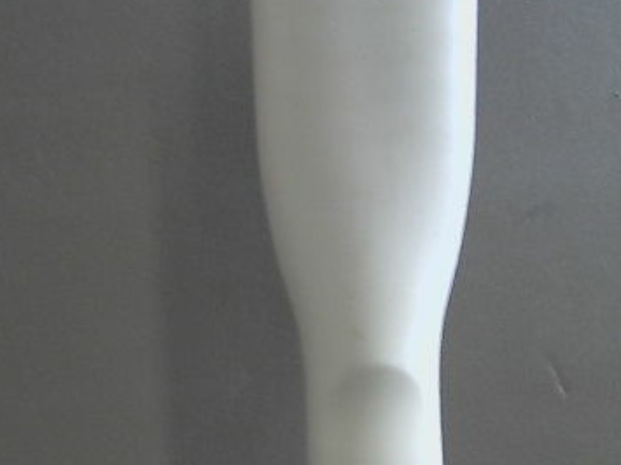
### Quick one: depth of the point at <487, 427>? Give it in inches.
12

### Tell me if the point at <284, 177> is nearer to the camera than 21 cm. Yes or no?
Yes.

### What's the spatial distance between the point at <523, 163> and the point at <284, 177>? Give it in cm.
20

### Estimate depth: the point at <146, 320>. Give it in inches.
12

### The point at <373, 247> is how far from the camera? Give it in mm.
121

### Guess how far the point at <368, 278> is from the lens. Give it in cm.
12

